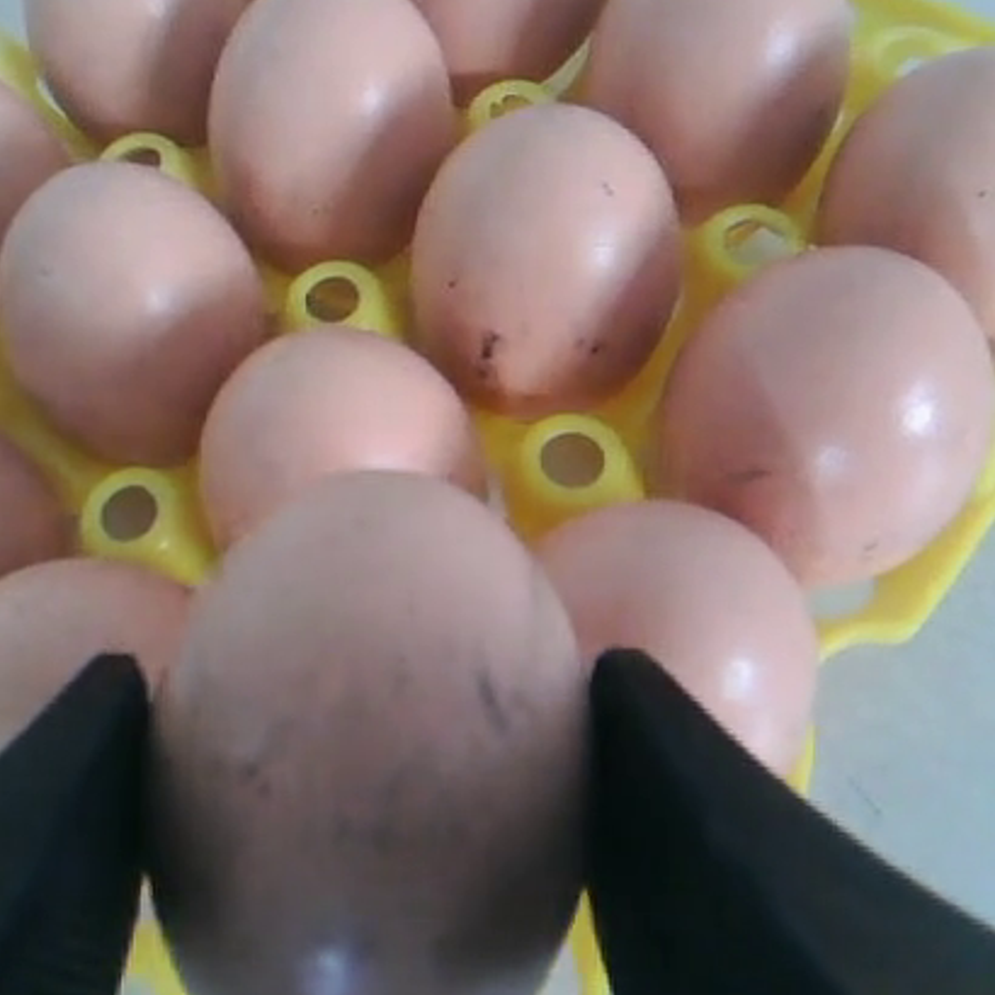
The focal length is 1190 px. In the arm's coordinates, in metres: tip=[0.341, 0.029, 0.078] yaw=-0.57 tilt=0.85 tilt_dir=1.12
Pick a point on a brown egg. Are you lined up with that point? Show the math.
Brown egg: at (370, 721)
Going straight down, the gripper lands at: (369, 736)
Error right in the image: about 0.003 m
Error up in the image: about -0.005 m
Image right, in the arm's axes = (cos(yaw), sin(yaw)) = (cos(-0.57), sin(-0.57)) = (0.842, -0.540)
Image up, in the arm's axes = (-sin(yaw), cos(yaw)) = (0.540, 0.842)
Move = error right * image right + error up * image up = 0.003 * (0.842, -0.540) + (-0.005) * (0.540, 0.842) = (0.000, -0.006) m
New position = tip + move = (0.341, 0.029) + (0.000, -0.006) = (0.341, 0.023) m
Distance to move = sqrt(0.000^2 + (-0.006)^2) = 0.006 m
Lined up (within 0.02 m)? 0.006 < 0.02, so yes
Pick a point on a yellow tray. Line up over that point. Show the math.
Yellow tray: at (559, 467)
Going straight down, the gripper lands at: (369, 736)
Error right in the image: about 0.024 m
Error up in the image: about 0.052 m
Image right, in the arm's axes = (cos(yaw), sin(yaw)) = (cos(-0.57), sin(-0.57)) = (0.842, -0.540)
Image up, in the arm's axes = (-sin(yaw), cos(yaw)) = (0.540, 0.842)
Move = error right * image right + error up * image up = 0.024 * (0.842, -0.540) + 0.052 * (0.540, 0.842) = (0.048, 0.031) m
New position = tip + move = (0.341, 0.029) + (0.048, 0.031) = (0.389, 0.060) m
Distance to move = sqrt(0.048^2 + 0.031^2) = 0.057 m
Lined up to begin with (within 0.02 m)? 0.057 >= 0.02, so no
